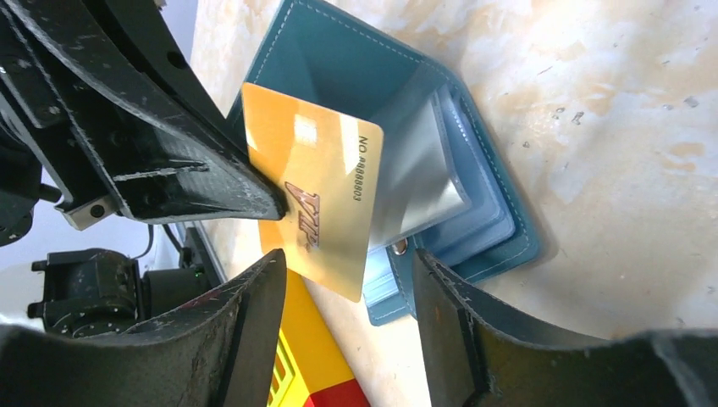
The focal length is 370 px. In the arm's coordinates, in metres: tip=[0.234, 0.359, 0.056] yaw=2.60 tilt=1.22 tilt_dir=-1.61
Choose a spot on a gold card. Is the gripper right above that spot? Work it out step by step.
Gold card: at (315, 147)
Spot straight below the gripper: (349, 256)
Offset right in the picture ~ 0.017 m, ignoring height (the point only appears left of the landing spot because of the viewpoint)
Offset up in the picture ~ 0.037 m
Picture right, in the arm's axes = (cos(yaw), sin(yaw)) = (cos(2.60), sin(2.60)) = (-0.857, 0.516)
Picture up, in the arm's axes = (-sin(yaw), cos(yaw)) = (-0.516, -0.857)
Move = offset right * picture right + offset up * picture up = 0.017 * (-0.857, 0.516) + 0.037 * (-0.516, -0.857) = (-0.034, -0.023) m
Target = tip + move = (0.234, 0.359) + (-0.034, -0.023) = (0.200, 0.336) m
Distance to move = sqrt((-0.034)**2 + (-0.023)**2) = 0.041 m
Lined up (within 0.02 m)? 0.041 >= 0.02, so no
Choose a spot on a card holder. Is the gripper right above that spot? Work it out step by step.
Card holder: at (330, 61)
Spot straight below the gripper: (349, 256)
Offset right in the picture ~ 0.004 m
Offset up in the picture ~ 0.077 m
Picture right, in the arm's axes = (cos(yaw), sin(yaw)) = (cos(2.60), sin(2.60)) = (-0.857, 0.516)
Picture up, in the arm's axes = (-sin(yaw), cos(yaw)) = (-0.516, -0.857)
Move = offset right * picture right + offset up * picture up = 0.004 * (-0.857, 0.516) + 0.077 * (-0.516, -0.857) = (-0.043, -0.064) m
Target = tip + move = (0.234, 0.359) + (-0.043, -0.064) = (0.191, 0.295) m
Distance to move = sqrt((-0.043)**2 + (-0.064)**2) = 0.077 m
Lined up (within 0.02 m)? 0.077 >= 0.02, so no
